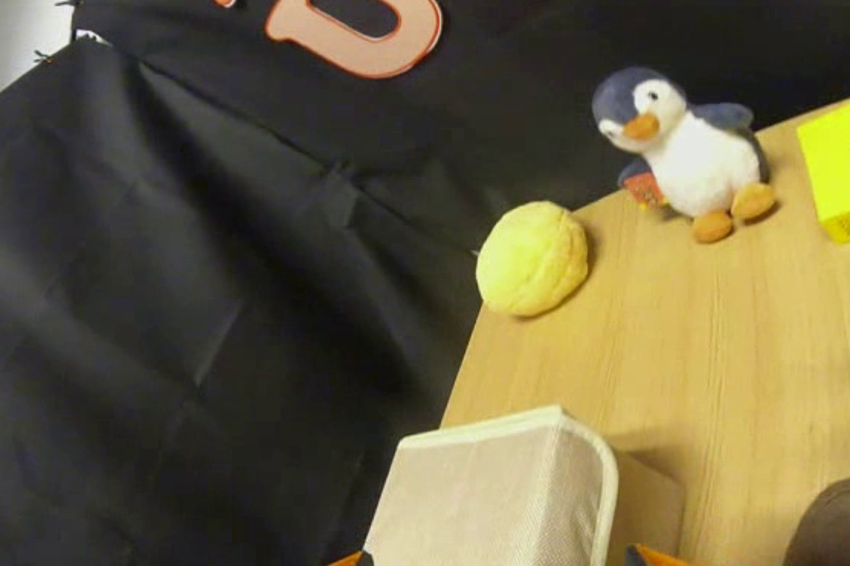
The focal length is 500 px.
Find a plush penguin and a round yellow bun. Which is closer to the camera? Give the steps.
Plush penguin: at (696, 147), depth ≈ 45.5 cm
Round yellow bun: at (533, 264), depth ≈ 61.8 cm
Compare the depths: 45.5 < 61.8
Closer to the camera: plush penguin
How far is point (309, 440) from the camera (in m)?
0.895
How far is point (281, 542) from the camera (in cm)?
82.4
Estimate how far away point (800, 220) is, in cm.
42.4
